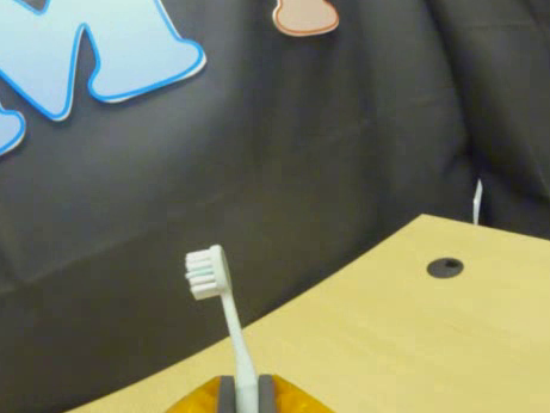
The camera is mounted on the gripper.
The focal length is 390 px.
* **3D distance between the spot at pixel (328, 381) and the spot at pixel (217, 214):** 300 millimetres
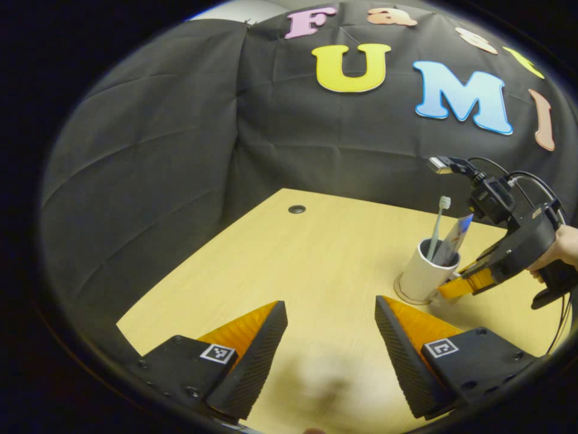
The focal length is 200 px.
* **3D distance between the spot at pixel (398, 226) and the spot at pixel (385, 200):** 185 millimetres
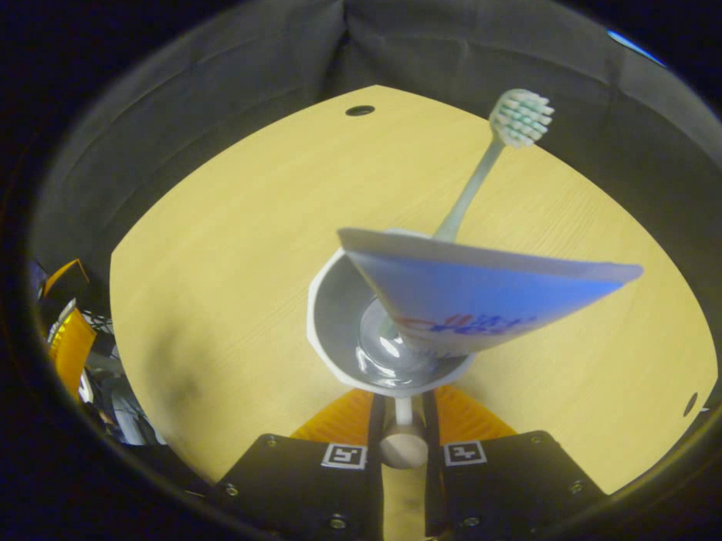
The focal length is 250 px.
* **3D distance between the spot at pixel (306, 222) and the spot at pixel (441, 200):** 151 millimetres
